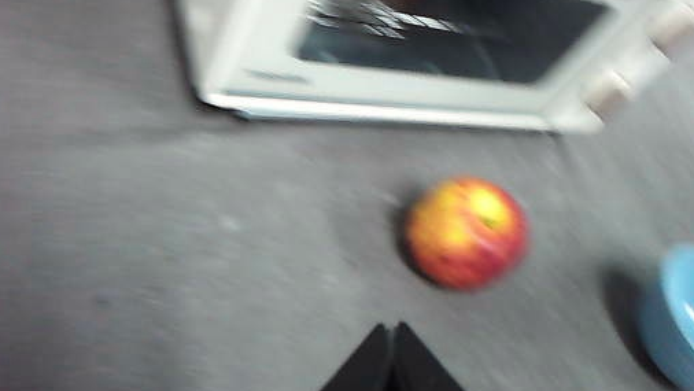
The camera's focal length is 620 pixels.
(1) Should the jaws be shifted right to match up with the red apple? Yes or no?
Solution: yes
